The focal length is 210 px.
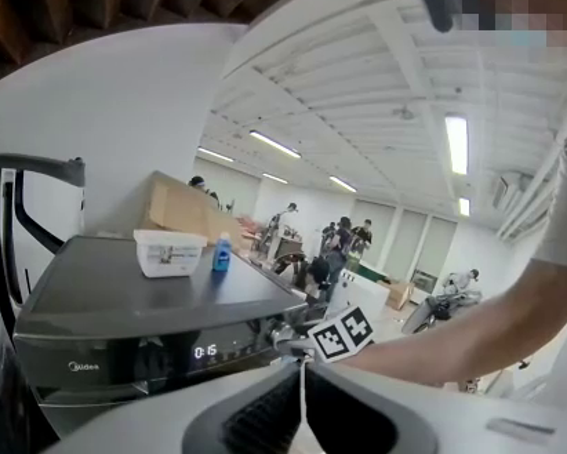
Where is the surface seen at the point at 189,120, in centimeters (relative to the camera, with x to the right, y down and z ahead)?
(-74.4, -86.2, 154.5)

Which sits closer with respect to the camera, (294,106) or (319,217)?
(294,106)

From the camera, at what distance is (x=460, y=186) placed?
284.3 cm

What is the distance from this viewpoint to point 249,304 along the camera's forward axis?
0.431 m

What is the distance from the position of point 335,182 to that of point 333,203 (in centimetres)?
55.0

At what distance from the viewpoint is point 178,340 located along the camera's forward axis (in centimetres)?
27.8

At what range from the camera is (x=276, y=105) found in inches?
118.51

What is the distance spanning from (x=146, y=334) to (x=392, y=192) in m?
4.962

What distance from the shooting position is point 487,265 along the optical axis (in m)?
2.943

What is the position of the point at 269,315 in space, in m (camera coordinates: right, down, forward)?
(-0.031, 0.185, 0.409)

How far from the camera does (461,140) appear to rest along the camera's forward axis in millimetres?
1490

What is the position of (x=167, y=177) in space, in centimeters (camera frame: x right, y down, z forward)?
(-86.1, -38.9, 146.4)

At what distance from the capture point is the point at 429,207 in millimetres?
3940

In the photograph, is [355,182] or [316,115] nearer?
[316,115]

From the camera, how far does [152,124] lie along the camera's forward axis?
1.326 meters

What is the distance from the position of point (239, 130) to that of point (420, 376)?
487.7 cm

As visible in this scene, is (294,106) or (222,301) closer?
(222,301)

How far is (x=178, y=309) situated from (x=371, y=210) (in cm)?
492.7

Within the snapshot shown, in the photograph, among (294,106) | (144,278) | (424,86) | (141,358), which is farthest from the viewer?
(294,106)

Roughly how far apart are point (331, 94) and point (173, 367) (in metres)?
2.880

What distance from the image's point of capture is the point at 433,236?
3.785 meters

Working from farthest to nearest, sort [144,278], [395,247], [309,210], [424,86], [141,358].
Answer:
1. [309,210]
2. [395,247]
3. [424,86]
4. [144,278]
5. [141,358]

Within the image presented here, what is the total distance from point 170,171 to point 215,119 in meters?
3.184
